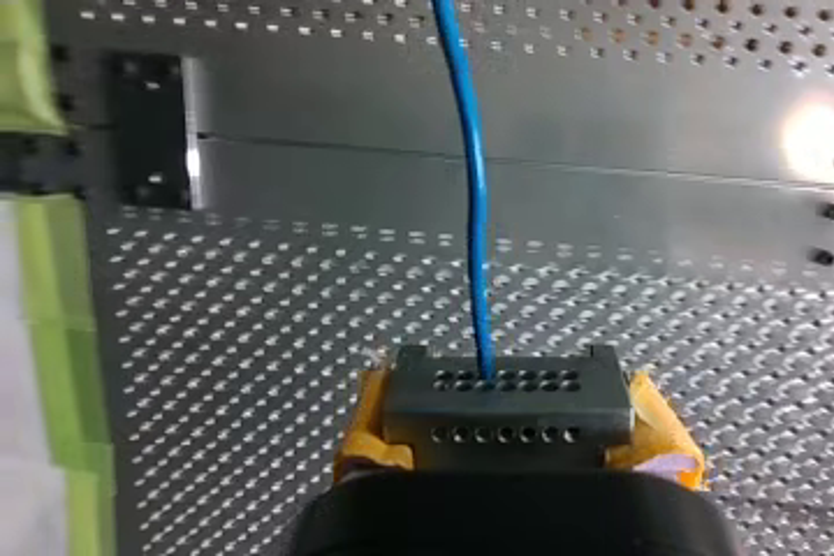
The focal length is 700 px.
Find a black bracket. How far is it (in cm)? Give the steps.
Location: (144, 79)
Endpoints: (142, 54), (153, 204)
Span in the image = √((153 - 142)² + (204 - 54)²) = 150 px
Physical span ≈ 9.6 cm
Distance = focal length × physical span / span in the image = 700 × 9.6 / 150 = 44.8 cm
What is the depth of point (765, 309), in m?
0.468
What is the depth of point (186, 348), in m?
0.510
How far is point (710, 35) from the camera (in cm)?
42.0
